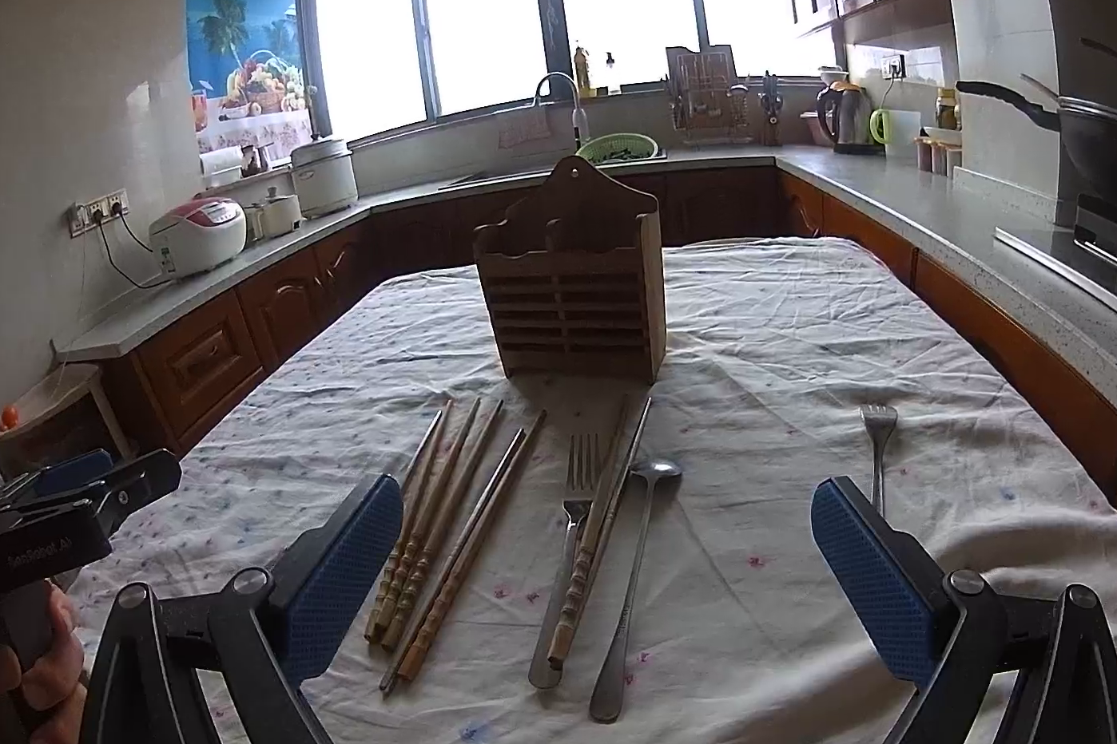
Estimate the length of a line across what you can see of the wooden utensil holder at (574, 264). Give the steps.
Actual size ≈ 19.1 cm
Opposite edges: (562, 159), (574, 373)
Size in pixels = √((574 - 562)² + (373 - 159)²) = 214 px
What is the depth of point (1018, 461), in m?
0.241
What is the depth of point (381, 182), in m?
2.186
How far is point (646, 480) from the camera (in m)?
0.302
